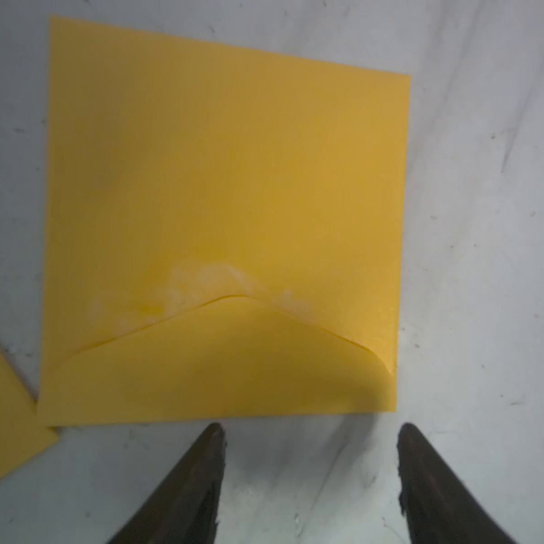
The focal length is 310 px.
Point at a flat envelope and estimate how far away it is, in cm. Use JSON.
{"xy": [226, 188], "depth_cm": 9.7}
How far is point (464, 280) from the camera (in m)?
0.114
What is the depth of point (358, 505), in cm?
10.9
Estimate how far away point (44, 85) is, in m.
0.088
